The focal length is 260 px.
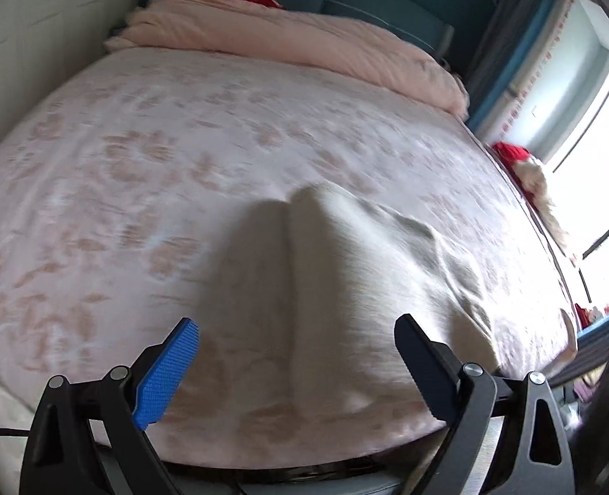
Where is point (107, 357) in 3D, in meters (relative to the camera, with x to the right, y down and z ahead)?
(-0.181, 0.103, 0.171)

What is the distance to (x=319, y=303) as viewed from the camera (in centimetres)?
22.2

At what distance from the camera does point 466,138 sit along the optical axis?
3.302 ft

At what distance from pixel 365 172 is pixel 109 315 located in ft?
1.515

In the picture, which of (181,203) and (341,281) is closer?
(341,281)

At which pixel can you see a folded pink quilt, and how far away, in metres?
(296, 43), 0.732 metres

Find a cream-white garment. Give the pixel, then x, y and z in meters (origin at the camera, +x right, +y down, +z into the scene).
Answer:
(362,290), at (0.050, 0.037, 0.215)

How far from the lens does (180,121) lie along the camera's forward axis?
0.393m

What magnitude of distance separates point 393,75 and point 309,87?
1.918ft

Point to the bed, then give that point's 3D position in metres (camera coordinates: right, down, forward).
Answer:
(136, 172), at (-0.235, -0.105, 0.296)

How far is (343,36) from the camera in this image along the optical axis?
820mm

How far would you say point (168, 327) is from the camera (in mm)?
211

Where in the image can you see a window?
(589,140)

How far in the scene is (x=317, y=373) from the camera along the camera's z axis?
0.191m

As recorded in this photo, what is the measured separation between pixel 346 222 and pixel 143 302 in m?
0.222

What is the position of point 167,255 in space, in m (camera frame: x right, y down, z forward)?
(-0.144, 0.009, 0.246)

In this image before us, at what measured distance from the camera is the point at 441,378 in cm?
7.1

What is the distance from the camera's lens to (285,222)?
1.083ft

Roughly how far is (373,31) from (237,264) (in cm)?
145.7

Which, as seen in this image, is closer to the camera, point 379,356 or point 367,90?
point 379,356

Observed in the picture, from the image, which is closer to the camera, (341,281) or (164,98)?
(341,281)
